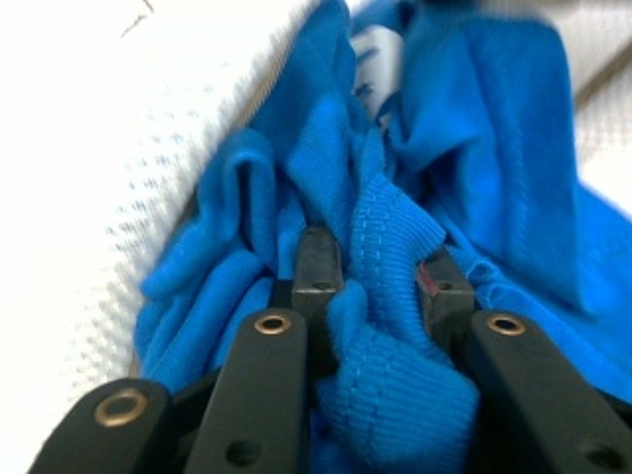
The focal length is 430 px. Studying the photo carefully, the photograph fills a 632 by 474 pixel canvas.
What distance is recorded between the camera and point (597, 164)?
6.59 inches

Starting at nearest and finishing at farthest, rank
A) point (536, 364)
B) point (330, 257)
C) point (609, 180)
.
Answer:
point (536, 364), point (330, 257), point (609, 180)

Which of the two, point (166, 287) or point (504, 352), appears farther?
point (166, 287)

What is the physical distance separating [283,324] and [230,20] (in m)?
0.07

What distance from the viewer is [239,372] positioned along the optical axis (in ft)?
0.20

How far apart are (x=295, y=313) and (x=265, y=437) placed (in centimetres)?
2.6

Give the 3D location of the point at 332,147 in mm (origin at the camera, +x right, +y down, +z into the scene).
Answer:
(4, -21, 101)

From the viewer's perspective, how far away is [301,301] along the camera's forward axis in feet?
0.26

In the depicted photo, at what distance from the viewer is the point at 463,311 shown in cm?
8.0

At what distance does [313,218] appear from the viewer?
108 millimetres

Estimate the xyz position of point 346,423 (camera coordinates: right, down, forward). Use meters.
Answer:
(0.005, 0.030, 0.068)

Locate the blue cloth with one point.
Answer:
(486, 149)

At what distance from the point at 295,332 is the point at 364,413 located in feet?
0.06

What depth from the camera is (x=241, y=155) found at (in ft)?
0.31

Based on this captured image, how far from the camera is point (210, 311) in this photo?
9.2 centimetres

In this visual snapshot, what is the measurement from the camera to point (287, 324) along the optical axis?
73mm

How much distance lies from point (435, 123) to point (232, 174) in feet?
0.21

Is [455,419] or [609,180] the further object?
[609,180]
